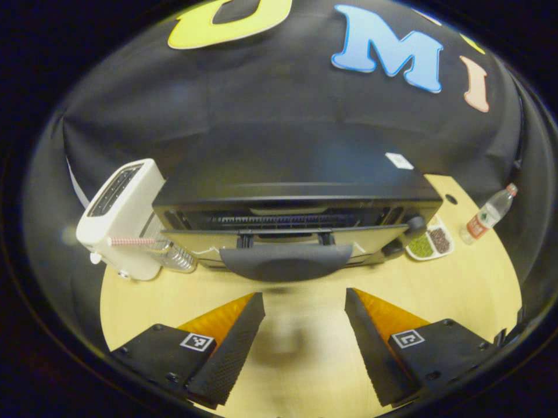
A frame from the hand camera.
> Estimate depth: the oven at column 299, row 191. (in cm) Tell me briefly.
Close to 16.4 cm.
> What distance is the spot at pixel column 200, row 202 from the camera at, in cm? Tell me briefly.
16.4 cm or so.
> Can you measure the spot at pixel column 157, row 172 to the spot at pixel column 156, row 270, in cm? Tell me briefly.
approx 22.1 cm
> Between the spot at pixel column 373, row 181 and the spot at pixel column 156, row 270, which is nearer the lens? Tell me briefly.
Going with the spot at pixel column 373, row 181.
